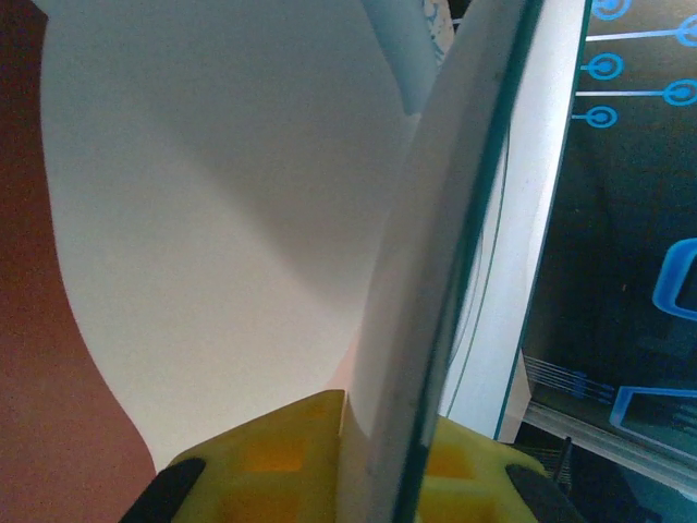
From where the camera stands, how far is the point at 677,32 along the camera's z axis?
0.21 meters

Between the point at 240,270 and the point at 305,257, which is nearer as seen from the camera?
the point at 240,270

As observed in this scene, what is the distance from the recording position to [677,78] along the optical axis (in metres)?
0.23

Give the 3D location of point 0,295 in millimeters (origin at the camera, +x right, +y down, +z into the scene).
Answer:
(-77, 8, 93)

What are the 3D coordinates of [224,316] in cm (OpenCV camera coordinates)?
(-4.3, 1.9, 14.6)

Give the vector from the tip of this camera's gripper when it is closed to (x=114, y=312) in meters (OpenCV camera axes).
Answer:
(-0.065, -0.020, 0.021)

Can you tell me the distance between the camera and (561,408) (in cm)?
83.1

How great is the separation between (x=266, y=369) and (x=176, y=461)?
0.11 meters

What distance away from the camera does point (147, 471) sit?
135mm

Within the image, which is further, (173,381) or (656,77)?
(656,77)

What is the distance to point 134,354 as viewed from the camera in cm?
12.2

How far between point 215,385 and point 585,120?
0.903 ft

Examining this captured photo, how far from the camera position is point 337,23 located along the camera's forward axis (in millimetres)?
163

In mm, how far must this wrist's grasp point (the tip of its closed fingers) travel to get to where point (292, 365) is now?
96

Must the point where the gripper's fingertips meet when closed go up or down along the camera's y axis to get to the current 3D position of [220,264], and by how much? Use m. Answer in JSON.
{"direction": "up", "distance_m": 0.033}

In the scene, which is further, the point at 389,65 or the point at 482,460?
the point at 389,65

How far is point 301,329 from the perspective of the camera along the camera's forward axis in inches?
7.21

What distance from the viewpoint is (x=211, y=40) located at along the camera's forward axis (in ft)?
0.40

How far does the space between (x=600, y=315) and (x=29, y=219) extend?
524 millimetres

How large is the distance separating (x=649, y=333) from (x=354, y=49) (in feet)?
1.51

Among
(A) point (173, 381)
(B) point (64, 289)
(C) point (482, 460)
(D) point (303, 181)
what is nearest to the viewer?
(C) point (482, 460)

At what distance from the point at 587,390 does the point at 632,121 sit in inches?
22.32

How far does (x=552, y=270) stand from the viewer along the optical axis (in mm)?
443

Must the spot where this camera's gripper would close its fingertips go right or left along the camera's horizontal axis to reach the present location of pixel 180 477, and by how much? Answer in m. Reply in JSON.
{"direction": "left", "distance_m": 0.025}

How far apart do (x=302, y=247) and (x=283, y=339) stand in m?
0.04

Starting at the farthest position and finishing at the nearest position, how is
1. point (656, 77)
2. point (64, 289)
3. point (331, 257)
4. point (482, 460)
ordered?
point (656, 77) → point (331, 257) → point (64, 289) → point (482, 460)

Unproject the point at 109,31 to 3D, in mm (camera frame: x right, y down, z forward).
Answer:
(-57, -55, 100)
